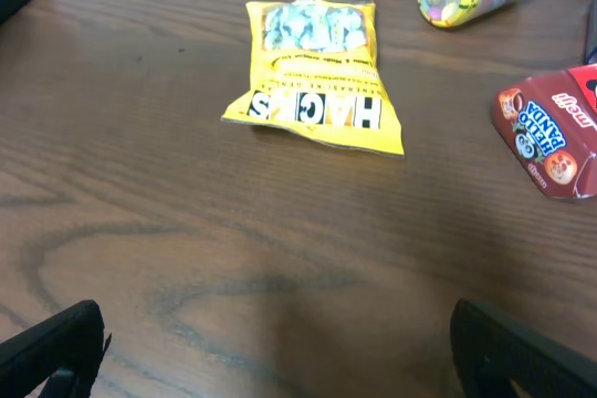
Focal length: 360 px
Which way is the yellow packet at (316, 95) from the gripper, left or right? To reach the yellow packet at (316, 95), the hand has to go right.
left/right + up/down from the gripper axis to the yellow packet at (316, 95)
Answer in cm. Aligning the claw with the yellow packet at (316, 95) in the gripper's frame takes 2.8 centimeters to the right and 3.5 centimeters up.
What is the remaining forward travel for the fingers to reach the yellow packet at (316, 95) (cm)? The approach depth from the fingertips to the yellow packet at (316, 95) is about 16.3 centimeters.
